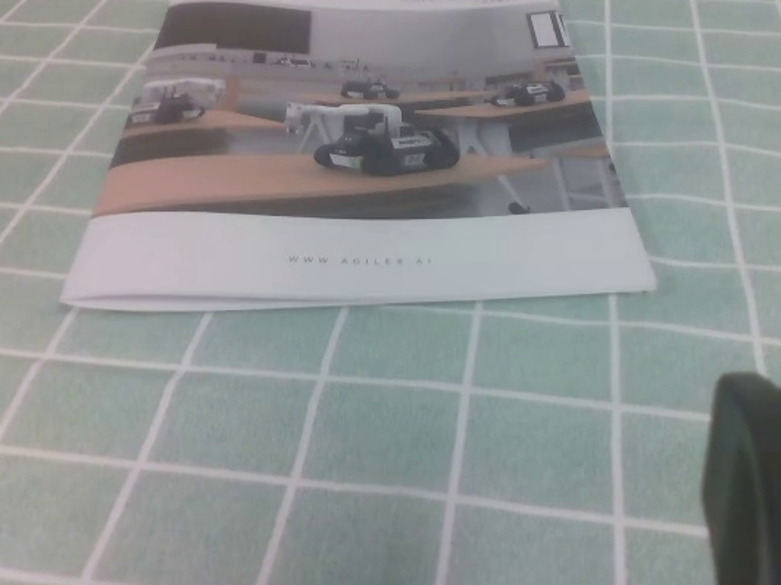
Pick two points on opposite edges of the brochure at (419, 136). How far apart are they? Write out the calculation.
Actual size ≈ 21.1 cm
Edge pixels: (122, 136), (602, 136)
Apparent size = 602 - 122 = 480 px
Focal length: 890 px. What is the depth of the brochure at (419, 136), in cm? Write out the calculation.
Distance = focal length × actual size / apparent size = 890 × 21.1 / 480 = 39.1 cm
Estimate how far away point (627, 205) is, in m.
0.360
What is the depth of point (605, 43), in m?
0.462
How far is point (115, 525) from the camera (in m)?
0.256
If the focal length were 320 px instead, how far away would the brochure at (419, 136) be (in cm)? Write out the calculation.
Distance = focal length × actual size / apparent size = 320 × 21.1 / 480 = 14.1 cm
